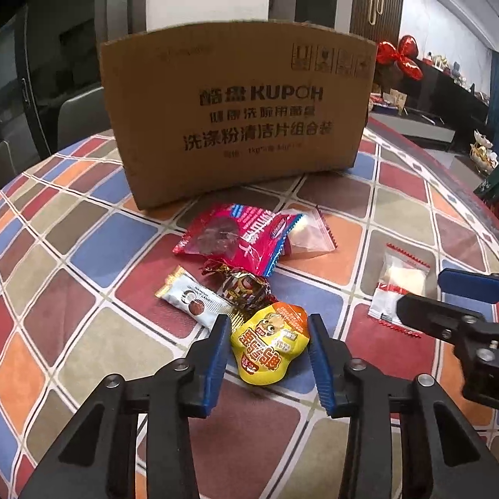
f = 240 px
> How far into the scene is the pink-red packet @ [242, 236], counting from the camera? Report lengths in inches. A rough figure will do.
5 inches
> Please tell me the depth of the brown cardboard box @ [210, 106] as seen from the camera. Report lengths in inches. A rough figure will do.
6 inches
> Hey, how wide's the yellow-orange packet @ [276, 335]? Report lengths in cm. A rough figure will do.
3 centimetres
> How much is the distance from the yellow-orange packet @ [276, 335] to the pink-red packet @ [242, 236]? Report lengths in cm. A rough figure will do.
6 centimetres
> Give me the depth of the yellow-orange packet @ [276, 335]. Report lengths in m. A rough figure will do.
0.11 metres
